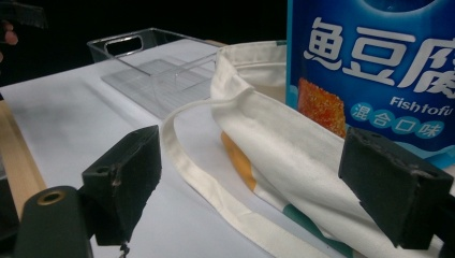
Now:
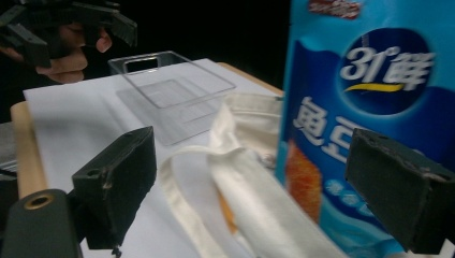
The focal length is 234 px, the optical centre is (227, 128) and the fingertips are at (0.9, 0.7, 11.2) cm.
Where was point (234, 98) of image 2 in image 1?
[231, 52]
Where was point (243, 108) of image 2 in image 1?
[241, 61]
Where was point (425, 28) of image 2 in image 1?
out of view
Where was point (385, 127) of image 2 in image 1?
[416, 24]
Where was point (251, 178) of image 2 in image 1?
[267, 119]
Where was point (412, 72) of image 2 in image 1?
out of view
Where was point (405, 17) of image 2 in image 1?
out of view
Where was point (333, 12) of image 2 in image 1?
out of view
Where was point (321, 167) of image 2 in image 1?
[343, 93]
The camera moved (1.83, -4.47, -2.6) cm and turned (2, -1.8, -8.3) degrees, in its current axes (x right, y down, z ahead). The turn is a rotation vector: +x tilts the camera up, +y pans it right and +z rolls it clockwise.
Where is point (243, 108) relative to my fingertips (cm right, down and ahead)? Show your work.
Same point in image 1: (241, 61)
Lens distortion: small
With the camera's turn undone = (241, 61) rotated by (-2, 1.8, 8.3) degrees = (257, 73)
Disparity in y = 73 - 108 = -35 px
Pixels from centre = 73 - 128 = -55 px
Depth = (focal length · move down - pixels from centre · move ahead) / disparity = (234 · (-4.47) - (-55) · (-2.6)) / (-35) = (-1045.98 - 143) / (-35) = -1188.98 / (-35) = 34.0 cm
Right of the camera = (x - centre x) · depth / focal length = (243 - 227) · 34.0 / 234 = 2.3 cm
Down from the camera = (y - centre y) · depth / focal length = (108 - 128) · 34.0 / 234 = -2.9 cm
From the fingertips = (right, down, depth) - fingertips = (2.3, -2.9, 34.0) - (0.9, 0.7, 11.2) = (1.4, -3.6, 22.8) cm
Between the fingers? no
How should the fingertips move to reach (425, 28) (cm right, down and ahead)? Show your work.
Same point in image 1: out of view, so can't triangulate
Depth by eye ≈ 14.8 cm
Right of the camera ≈ 12.7 cm
Down from the camera ≈ -6.4 cm
From the fingertips = (right, down, depth) - fingertips = (12.7, -6.4, 14.8) - (0.9, 0.7, 11.2) = (11.8, -7.1, 3.6) cm
Between the fingers? no
